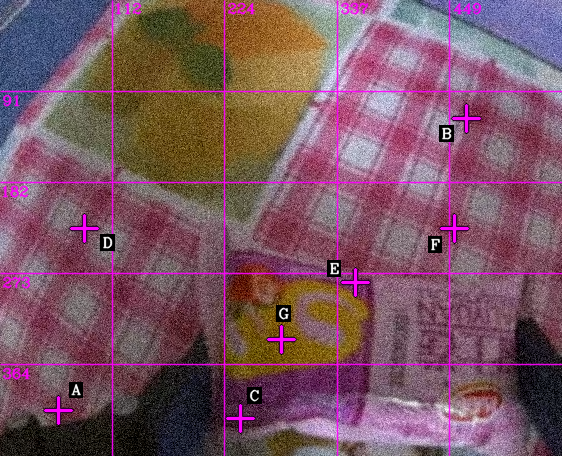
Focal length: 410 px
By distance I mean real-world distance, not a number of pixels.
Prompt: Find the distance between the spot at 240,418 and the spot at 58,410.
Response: around 84 mm

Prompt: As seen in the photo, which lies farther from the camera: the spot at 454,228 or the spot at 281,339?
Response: the spot at 454,228

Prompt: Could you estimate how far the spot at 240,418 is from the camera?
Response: around 96 mm

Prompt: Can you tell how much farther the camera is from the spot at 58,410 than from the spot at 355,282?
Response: around 23 mm

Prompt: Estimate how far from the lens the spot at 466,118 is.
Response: around 154 mm

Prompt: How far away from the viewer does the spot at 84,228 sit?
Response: around 148 mm

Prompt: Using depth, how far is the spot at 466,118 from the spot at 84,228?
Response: around 163 mm

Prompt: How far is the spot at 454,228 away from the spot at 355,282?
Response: around 59 mm

